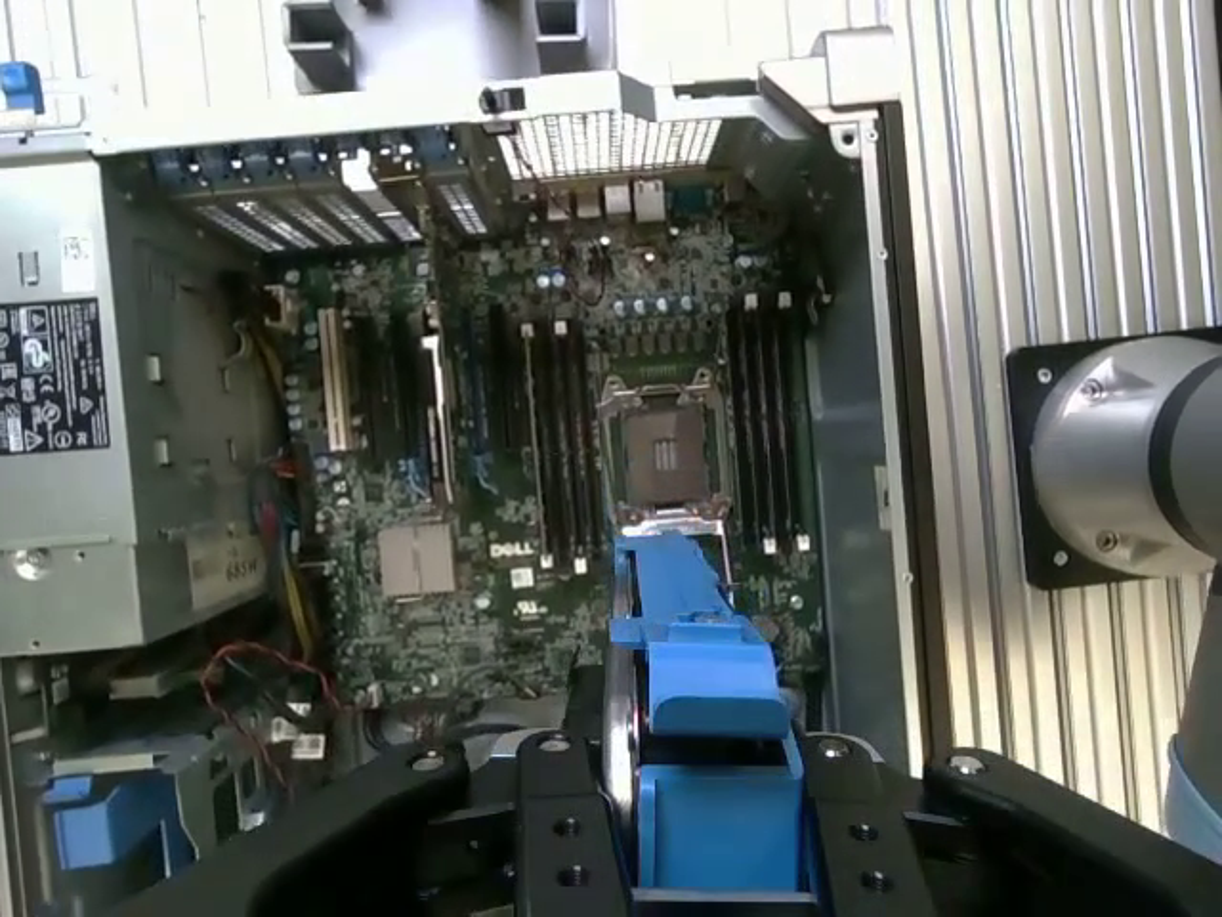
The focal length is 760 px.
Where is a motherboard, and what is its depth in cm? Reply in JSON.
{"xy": [566, 386], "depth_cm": 46.8}
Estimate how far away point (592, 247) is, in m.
0.46
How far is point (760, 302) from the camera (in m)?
0.47
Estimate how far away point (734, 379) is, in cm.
46.9
